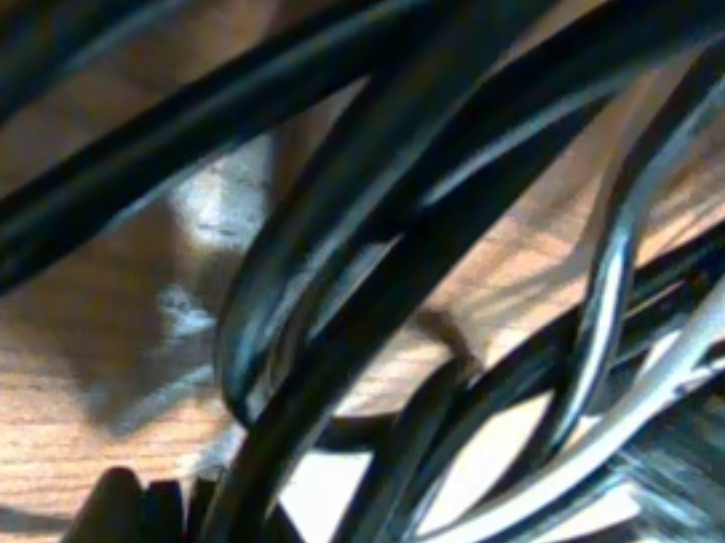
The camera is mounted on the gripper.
Prompt: Which is nearer to us in this shot, the surface at (504, 394) or the surface at (25, 445)? Answer in a sentence.
Response: Between the surface at (504, 394) and the surface at (25, 445), the lens is nearest to the surface at (25, 445).

Prompt: how far apart the surface at (116, 520) and the surface at (25, 445)
Give it in centimetres. Answer in a sentence.
Response: A straight line from the surface at (116, 520) to the surface at (25, 445) would be 1.6 centimeters long.

Prompt: What is the depth value of the surface at (306, 60) (centimetres)? Answer in a sentence.
Response: The camera sees the surface at (306, 60) at a depth of 5.5 centimeters.

Prompt: What's the depth of the surface at (119, 113) in this frame (centimetres)? Answer in a sentence.
Response: The surface at (119, 113) has a depth from the camera of 5.4 centimeters.

Prompt: Compute the depth of the surface at (592, 244) in camera coordinates. Give it in centimetres. Answer in a sentence.
Response: The distance between the lens and the surface at (592, 244) is 12.5 centimeters.

